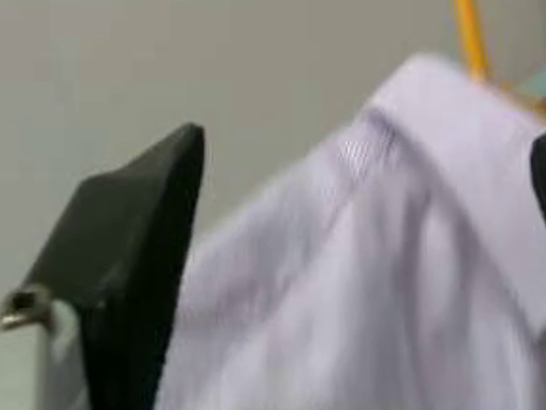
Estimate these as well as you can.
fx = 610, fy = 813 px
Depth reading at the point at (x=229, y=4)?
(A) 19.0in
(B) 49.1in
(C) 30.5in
(C)
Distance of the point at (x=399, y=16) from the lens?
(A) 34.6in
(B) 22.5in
(A)
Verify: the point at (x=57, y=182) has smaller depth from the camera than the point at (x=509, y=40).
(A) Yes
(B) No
(A)
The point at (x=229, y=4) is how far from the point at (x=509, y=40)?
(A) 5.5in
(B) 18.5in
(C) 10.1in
(B)
